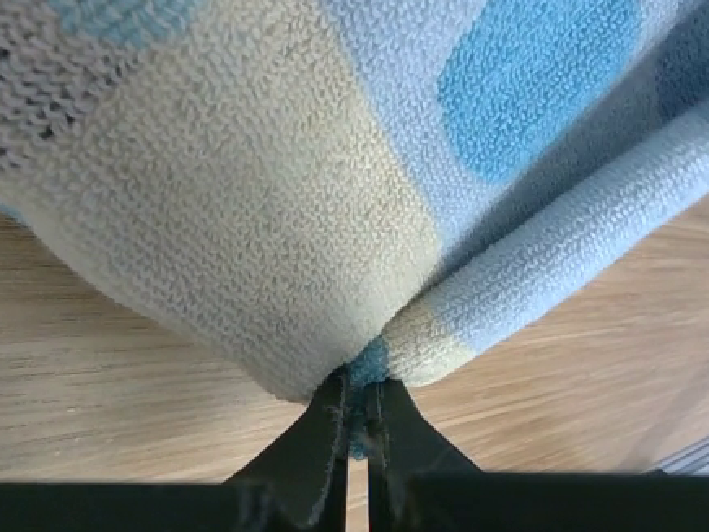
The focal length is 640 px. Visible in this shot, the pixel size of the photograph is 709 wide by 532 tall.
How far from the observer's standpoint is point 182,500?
1.29 inches

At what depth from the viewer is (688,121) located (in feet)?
0.414

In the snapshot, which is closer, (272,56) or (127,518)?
(127,518)

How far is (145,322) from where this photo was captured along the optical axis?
112 millimetres

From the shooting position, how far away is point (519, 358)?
214 millimetres

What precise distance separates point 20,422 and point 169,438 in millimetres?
33

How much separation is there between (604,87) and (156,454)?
11.9cm

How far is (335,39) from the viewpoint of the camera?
8.5 centimetres

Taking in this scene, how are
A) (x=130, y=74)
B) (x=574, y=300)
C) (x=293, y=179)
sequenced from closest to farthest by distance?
(x=130, y=74)
(x=293, y=179)
(x=574, y=300)

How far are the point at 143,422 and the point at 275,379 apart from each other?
3.0cm

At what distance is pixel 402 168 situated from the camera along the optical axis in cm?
10.6

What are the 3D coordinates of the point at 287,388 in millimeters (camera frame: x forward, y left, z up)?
(122, 13, -23)

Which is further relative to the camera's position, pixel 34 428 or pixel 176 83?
pixel 34 428

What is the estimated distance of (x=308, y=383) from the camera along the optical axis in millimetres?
124

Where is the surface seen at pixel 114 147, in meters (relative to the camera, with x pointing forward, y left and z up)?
(0.075, 0.028, 0.014)

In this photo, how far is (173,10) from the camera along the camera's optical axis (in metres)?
0.070

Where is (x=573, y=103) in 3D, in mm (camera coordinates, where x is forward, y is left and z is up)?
(123, -42, 31)

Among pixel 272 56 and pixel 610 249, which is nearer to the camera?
pixel 272 56

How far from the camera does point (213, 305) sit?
0.098m

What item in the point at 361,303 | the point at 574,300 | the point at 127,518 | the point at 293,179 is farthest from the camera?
the point at 574,300

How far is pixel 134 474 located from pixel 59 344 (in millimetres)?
44

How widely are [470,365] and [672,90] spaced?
97mm

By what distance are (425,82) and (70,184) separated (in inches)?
2.08
